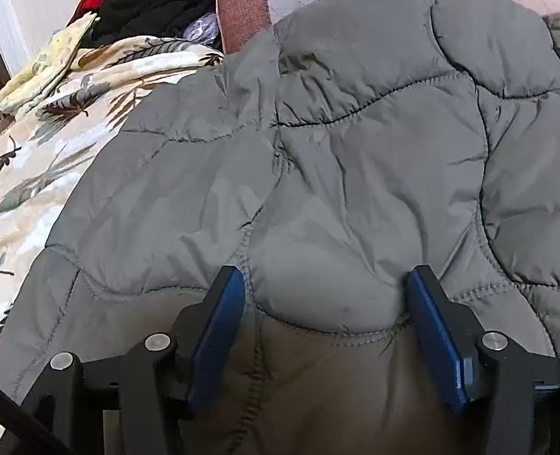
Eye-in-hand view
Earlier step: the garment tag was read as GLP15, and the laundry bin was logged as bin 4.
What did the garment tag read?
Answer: GLP15
Based on this photo, what's the distance between pixel (325,426) and pixel (431,116)? Use cm. Just the number.
Answer: 11.4
Which has more distance from the camera: pixel (54,202) or pixel (374,411)?
Answer: pixel (54,202)
Any idea how far pixel (497,287) is from the grey quilted jacket at (386,155)? Use cm. Just the number.
Answer: 6.1
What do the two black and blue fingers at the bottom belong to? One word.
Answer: Gripper
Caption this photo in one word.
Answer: Quilted
How far off is the grey quilted jacket at (386,155) from whoever took this picture? Use cm. Just the number.
Answer: 12.1
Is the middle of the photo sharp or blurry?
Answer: Fairly sharp
